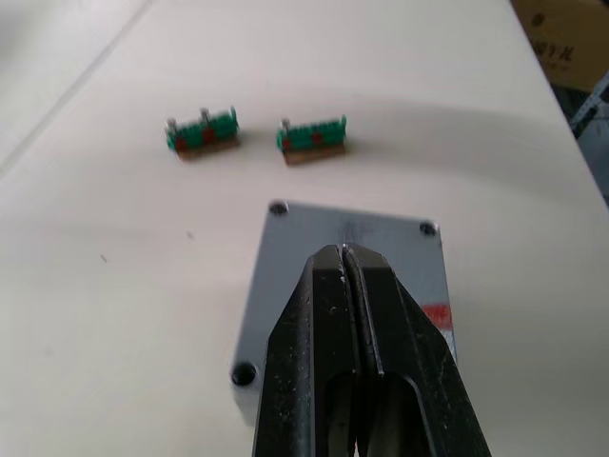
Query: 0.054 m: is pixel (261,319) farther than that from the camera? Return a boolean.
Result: true
